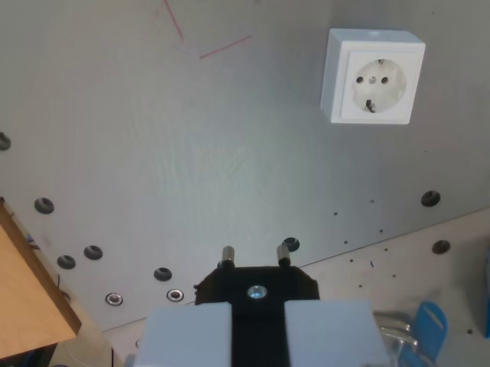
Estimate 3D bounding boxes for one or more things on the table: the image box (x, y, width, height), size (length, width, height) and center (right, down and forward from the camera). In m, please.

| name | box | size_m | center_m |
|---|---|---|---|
| white power socket | [321, 28, 104, 96] | [0.062, 0.061, 0.052] | [0.094, -0.085, 0.361] |

